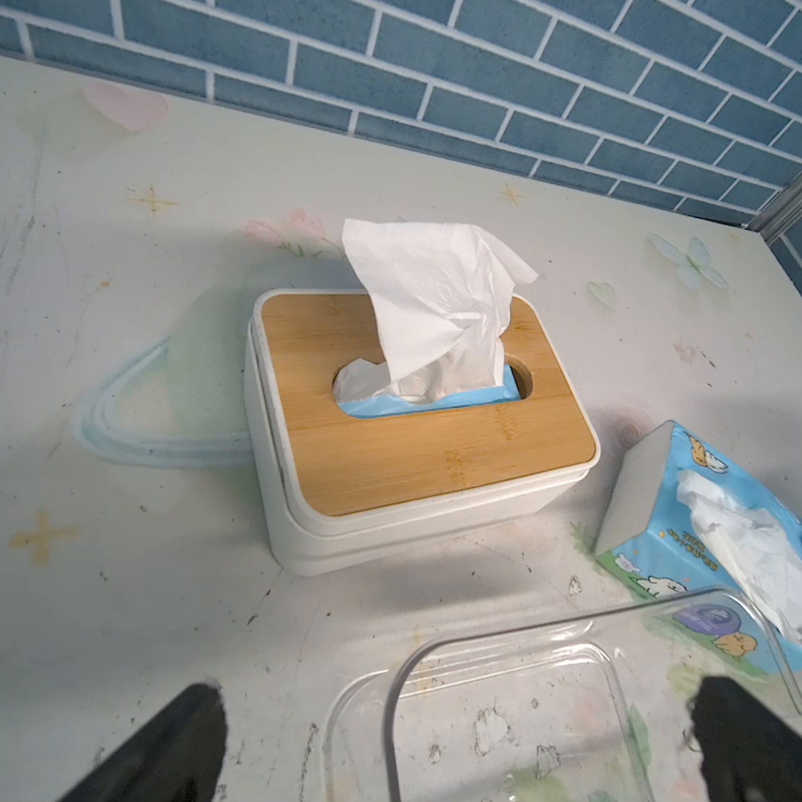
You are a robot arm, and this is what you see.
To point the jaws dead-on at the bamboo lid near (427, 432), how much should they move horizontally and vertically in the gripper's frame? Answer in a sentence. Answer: To line the gripper up with the bamboo lid near (427, 432) in its own frame, it should move 1.6 cm to the left and 3.3 cm down.
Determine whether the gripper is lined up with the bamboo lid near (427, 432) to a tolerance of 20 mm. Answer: No
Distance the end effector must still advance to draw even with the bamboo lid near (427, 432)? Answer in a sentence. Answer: Projected onto the approach axis, the distance from the fingertips to the bamboo lid near (427, 432) comes to 15.0 cm.
